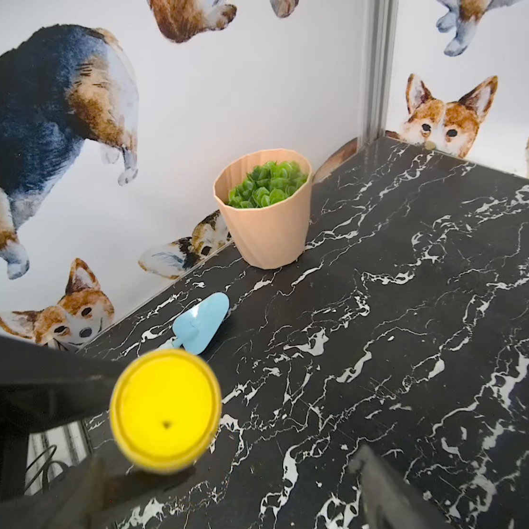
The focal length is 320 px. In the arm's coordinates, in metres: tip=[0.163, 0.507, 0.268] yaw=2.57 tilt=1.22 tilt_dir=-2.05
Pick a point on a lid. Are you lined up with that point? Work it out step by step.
Lid: at (166, 411)
Going straight down, the gripper lands at: (235, 472)
Error right in the picture ≈ -0.015 m
Error up in the picture ≈ 0.010 m
Picture right, in the arm's axes = (cos(yaw), sin(yaw)) = (cos(2.57), sin(2.57)) = (-0.841, 0.541)
Picture up, in the arm's axes = (-sin(yaw), cos(yaw)) = (-0.541, -0.841)
Move = error right · picture right + error up · picture up = -0.015 · (-0.841, 0.541) + 0.010 · (-0.541, -0.841) = (0.007, -0.017) m
New position = tip + move = (0.163, 0.507) + (0.007, -0.017) = (0.170, 0.490) m
Distance to move = √(0.007² + (-0.017)²) = 0.018 m
Lined up (within 0.02 m)? 0.018 < 0.02, so yes
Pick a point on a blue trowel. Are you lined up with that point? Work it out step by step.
Blue trowel: at (202, 322)
Going straight down, the gripper lands at: (235, 472)
Error right in the picture ≈ -0.105 m
Error up in the picture ≈ 0.241 m
Picture right, in the arm's axes = (cos(yaw), sin(yaw)) = (cos(2.57), sin(2.57)) = (-0.841, 0.541)
Picture up, in the arm's axes = (-sin(yaw), cos(yaw)) = (-0.541, -0.841)
Move = error right · picture right + error up · picture up = -0.105 · (-0.841, 0.541) + 0.241 · (-0.541, -0.841) = (-0.042, -0.259) m
New position = tip + move = (0.163, 0.507) + (-0.042, -0.259) = (0.121, 0.248) m
Distance to move = √((-0.042)² + (-0.259)²) = 0.262 m
Lined up (within 0.02 m)? 0.262 ≥ 0.02, so no
